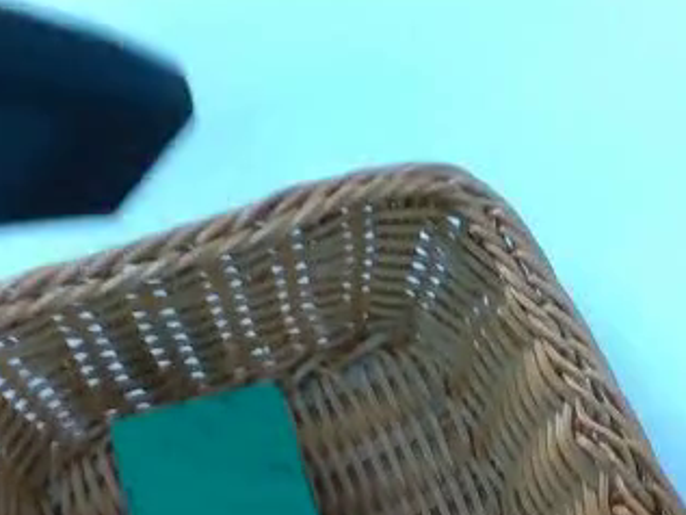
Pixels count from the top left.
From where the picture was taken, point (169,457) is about 35.9 centimetres away.
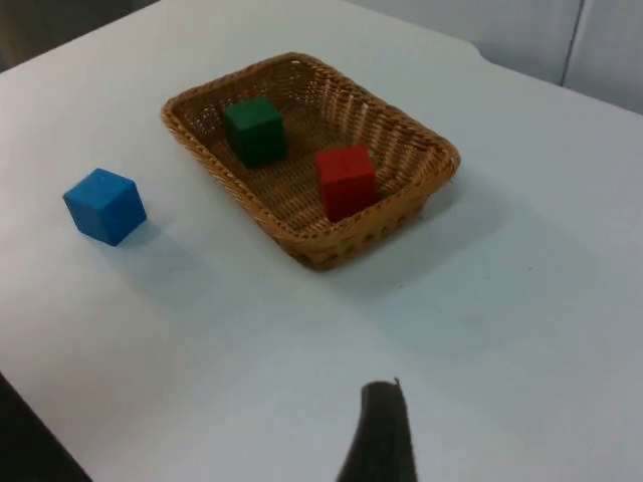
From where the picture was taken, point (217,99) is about 69.2 centimetres away.
